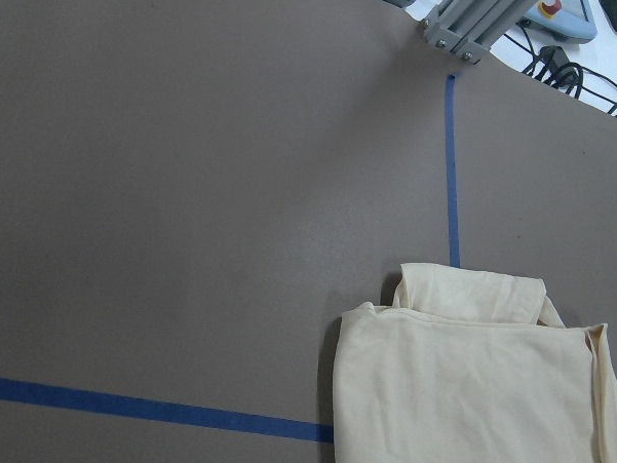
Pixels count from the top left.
From where the camera stands, is point <587, 305> or point <235, 141> closer? Answer: point <235, 141>
Less than 0.1 m between the lens and point <280, 367>? Answer: no
Of point <324, 280> and point <421, 207>, which sits deeper in the scene? Answer: point <421, 207>
